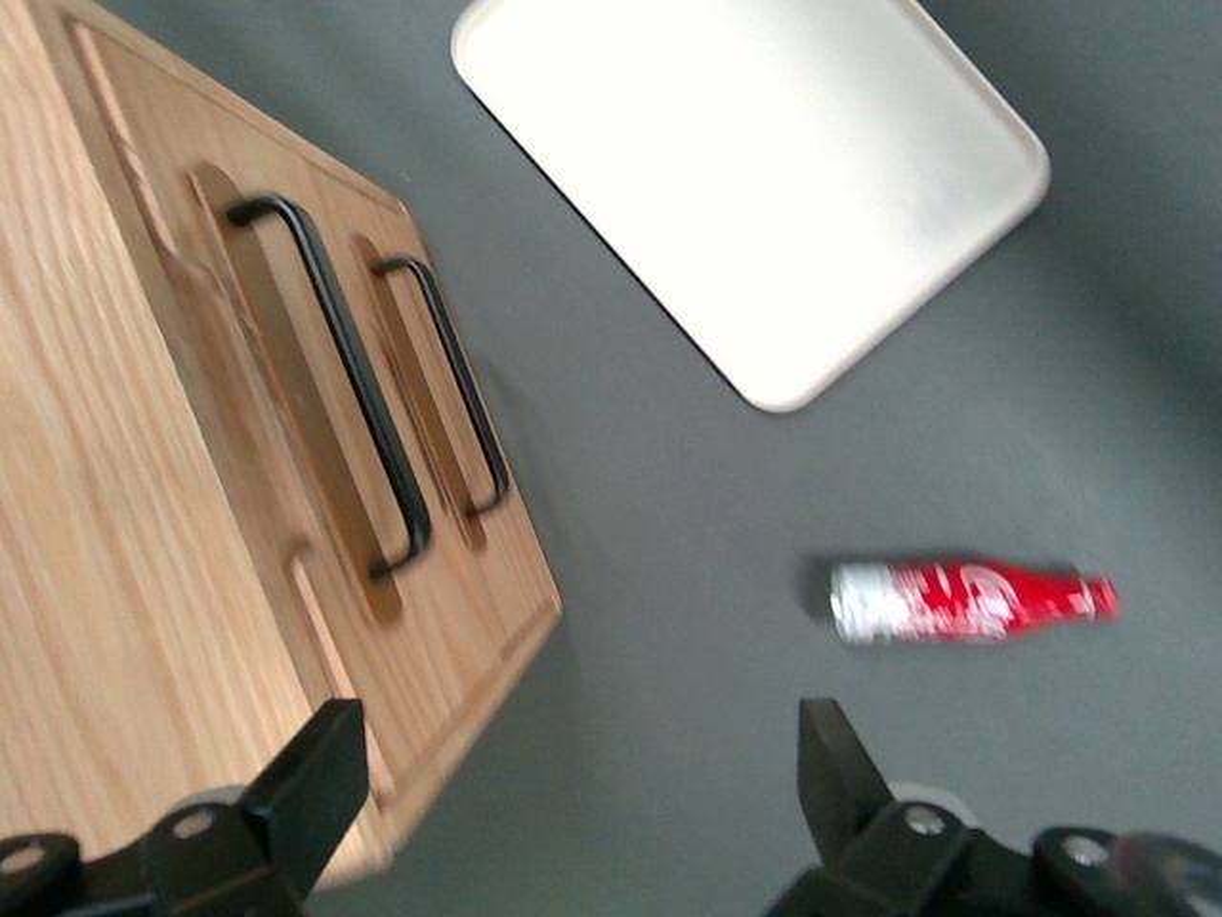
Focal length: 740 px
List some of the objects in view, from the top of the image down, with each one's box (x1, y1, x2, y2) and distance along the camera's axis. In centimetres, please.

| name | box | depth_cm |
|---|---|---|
| wooden cabinet | [0, 0, 559, 877] | 26.0 |
| white tray | [453, 0, 1048, 411] | 53.4 |
| red bottle | [831, 560, 1119, 644] | 50.5 |

